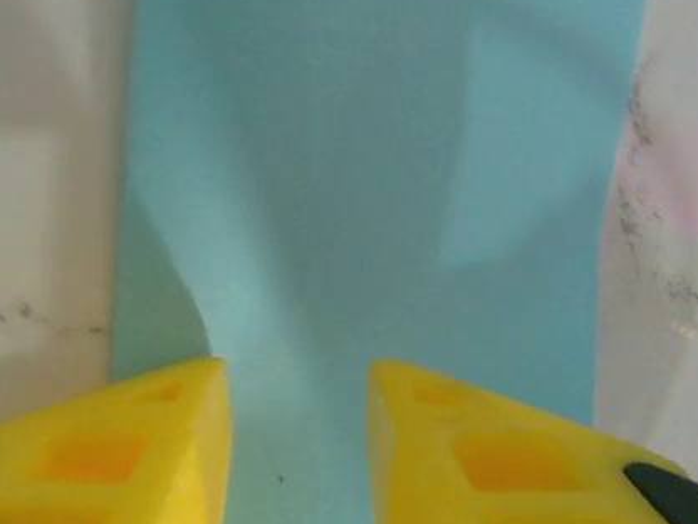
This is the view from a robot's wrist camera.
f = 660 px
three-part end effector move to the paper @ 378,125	Right: 1.1 centimetres, then up: 3.3 centimetres, then forward: 2.1 centimetres.
